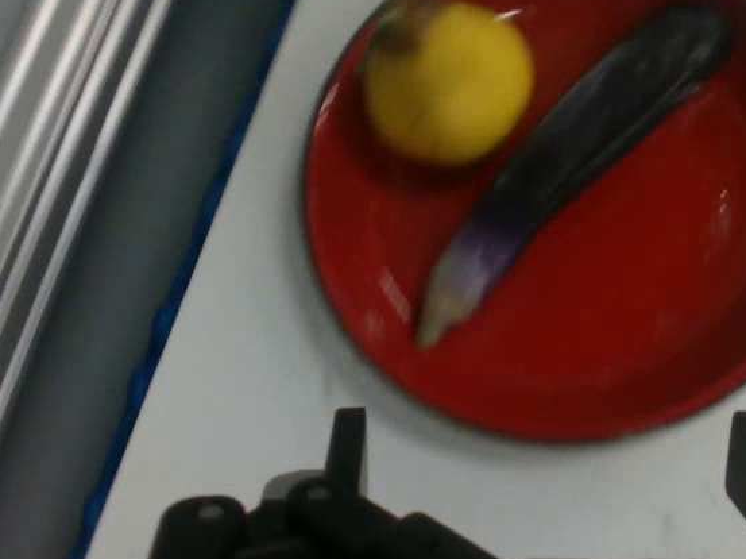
If a robot correctly reported which side of the eggplant seen at (660, 65) the yellow fruit seen at (448, 72) is on, what did it report, left or right?
left
If I want a cropped picture showing the yellow fruit seen at (448, 72) without the eggplant seen at (660, 65), should I cut from the left or right side?
right
